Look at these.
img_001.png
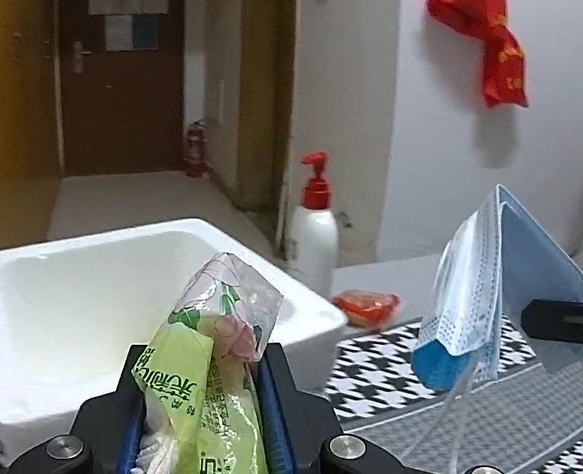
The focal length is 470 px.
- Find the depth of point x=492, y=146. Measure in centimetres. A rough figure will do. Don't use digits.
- One hundred seventy-one centimetres.
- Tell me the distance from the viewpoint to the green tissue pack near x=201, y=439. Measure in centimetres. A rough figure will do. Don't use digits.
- Eight centimetres.
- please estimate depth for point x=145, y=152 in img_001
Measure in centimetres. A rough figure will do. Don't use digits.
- Three hundred seventy-nine centimetres.
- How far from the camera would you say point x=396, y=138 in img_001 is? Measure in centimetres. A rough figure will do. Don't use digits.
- One hundred fifty-three centimetres.
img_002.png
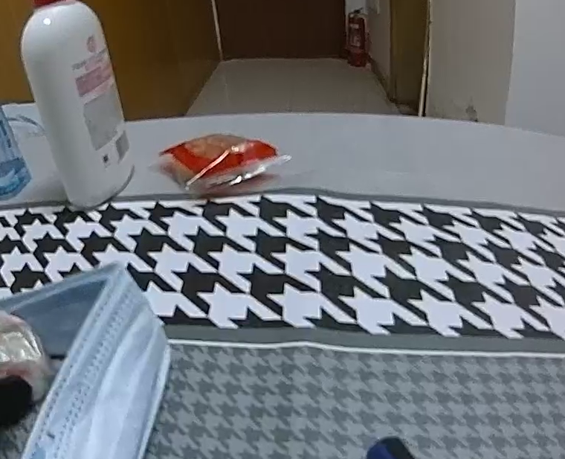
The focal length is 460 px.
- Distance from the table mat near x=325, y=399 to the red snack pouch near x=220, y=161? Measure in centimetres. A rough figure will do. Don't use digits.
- Eighteen centimetres.
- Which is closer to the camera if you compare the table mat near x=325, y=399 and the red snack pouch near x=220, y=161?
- The table mat.
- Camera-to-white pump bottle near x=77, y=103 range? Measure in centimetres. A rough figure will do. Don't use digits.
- Twenty-six centimetres.
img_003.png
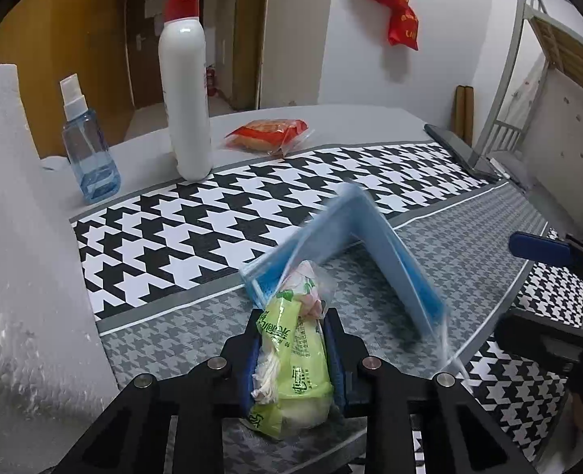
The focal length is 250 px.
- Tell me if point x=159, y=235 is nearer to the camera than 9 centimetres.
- No.
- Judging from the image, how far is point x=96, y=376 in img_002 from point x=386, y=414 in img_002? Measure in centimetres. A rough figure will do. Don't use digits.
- Eleven centimetres.
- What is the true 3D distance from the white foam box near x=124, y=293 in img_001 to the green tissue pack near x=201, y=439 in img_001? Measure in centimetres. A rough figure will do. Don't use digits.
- Twenty-five centimetres.
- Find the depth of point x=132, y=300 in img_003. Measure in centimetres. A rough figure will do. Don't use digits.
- Thirteen centimetres.
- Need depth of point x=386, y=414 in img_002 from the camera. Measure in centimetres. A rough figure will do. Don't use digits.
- Seventeen centimetres.
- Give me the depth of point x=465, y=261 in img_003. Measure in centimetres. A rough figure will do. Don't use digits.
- Seventeen centimetres.
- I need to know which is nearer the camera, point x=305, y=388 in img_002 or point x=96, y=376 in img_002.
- Point x=96, y=376 in img_002.
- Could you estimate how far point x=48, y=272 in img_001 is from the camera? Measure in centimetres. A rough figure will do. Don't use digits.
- Twenty-nine centimetres.
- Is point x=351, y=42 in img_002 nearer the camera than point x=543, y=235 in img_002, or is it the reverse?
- Point x=543, y=235 in img_002.
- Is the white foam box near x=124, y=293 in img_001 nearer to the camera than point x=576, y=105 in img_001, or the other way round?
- The white foam box near x=124, y=293 in img_001.
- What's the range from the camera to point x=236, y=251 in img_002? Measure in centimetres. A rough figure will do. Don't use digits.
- Twenty-six centimetres.
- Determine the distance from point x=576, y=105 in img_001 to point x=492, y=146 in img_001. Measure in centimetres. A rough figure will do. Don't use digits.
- Sixty-four centimetres.
